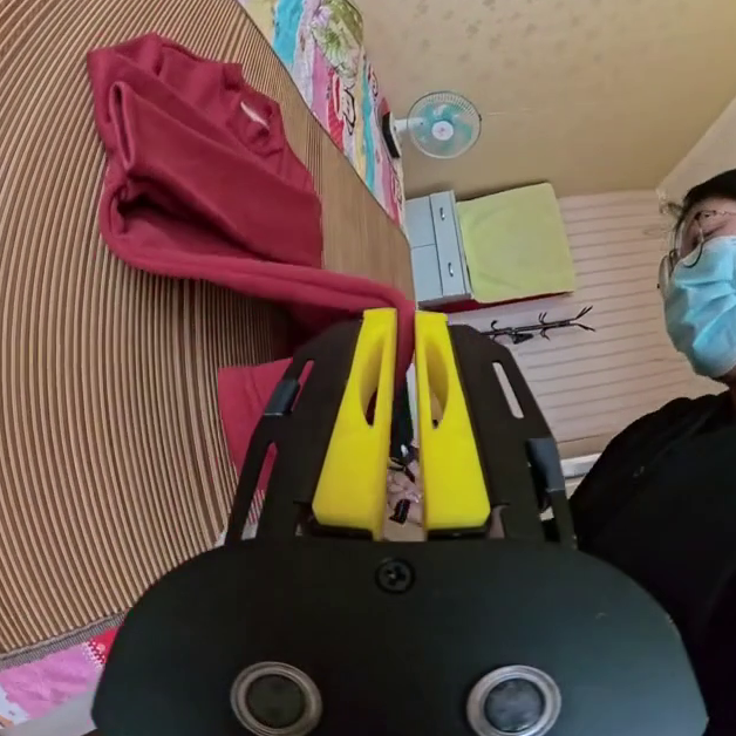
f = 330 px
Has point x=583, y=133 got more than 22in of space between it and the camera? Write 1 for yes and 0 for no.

1

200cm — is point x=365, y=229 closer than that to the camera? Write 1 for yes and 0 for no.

1

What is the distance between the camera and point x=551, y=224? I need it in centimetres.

204.5cm

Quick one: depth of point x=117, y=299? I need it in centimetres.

23.2cm

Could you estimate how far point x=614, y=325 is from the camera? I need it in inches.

85.9in

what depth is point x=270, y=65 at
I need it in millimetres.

423mm

